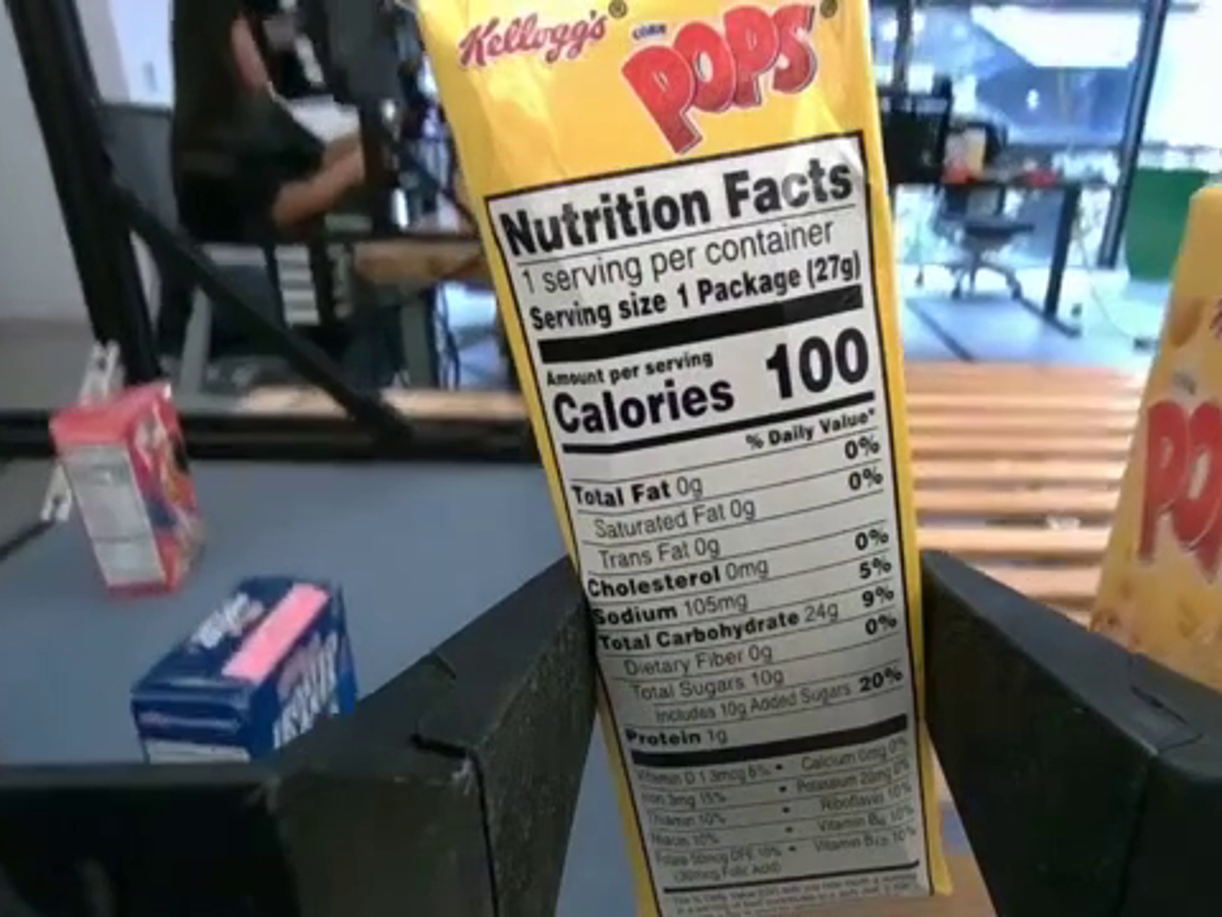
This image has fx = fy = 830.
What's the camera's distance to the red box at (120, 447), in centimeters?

about 49.5 centimeters

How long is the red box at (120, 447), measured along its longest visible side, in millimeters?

about 126 millimeters

